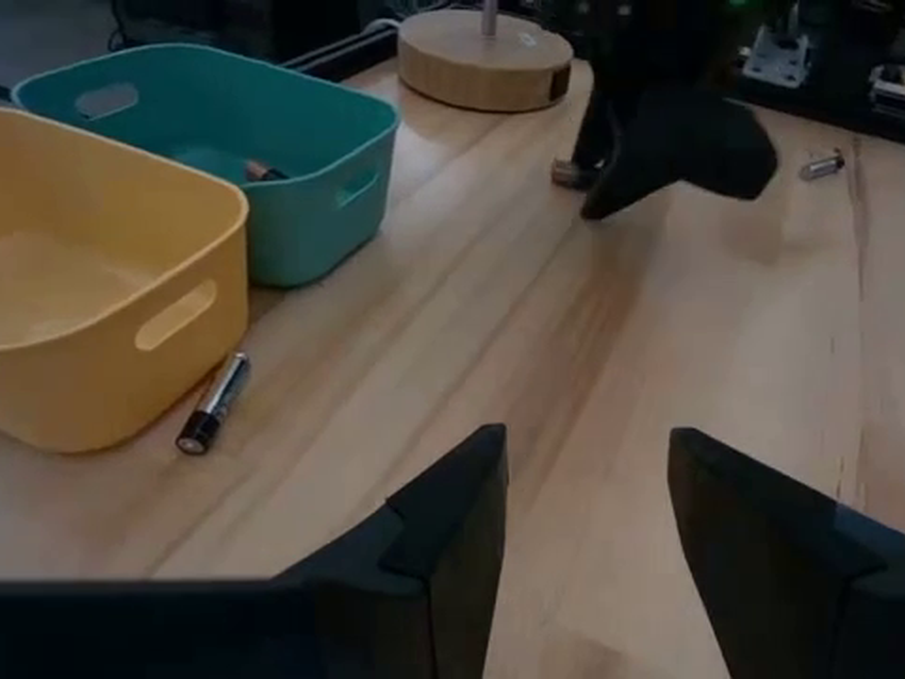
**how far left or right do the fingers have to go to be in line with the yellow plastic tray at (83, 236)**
21.4 centimeters to the left

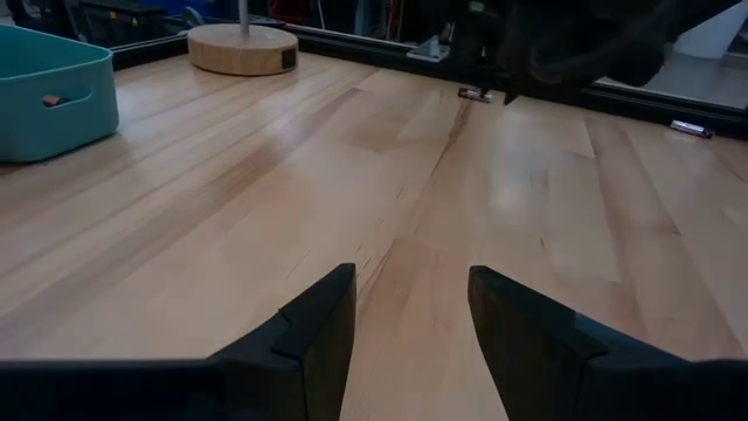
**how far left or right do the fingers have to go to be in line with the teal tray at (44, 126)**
23.5 centimeters to the left

